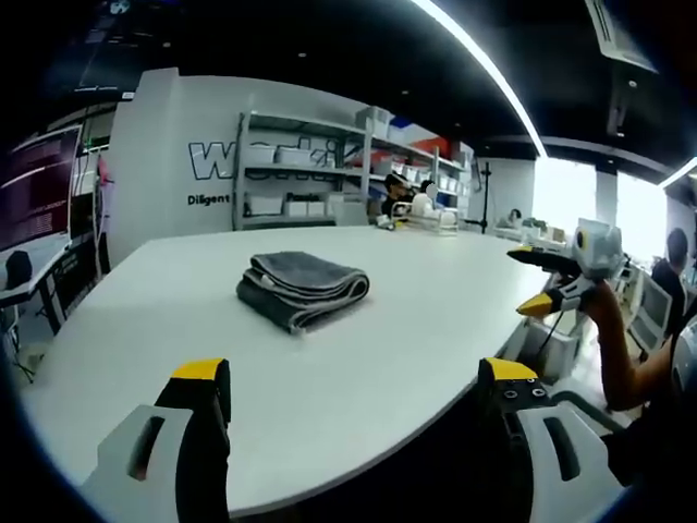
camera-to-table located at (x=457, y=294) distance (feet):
1.5
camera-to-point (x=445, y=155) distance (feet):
15.6
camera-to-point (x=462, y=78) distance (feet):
7.1
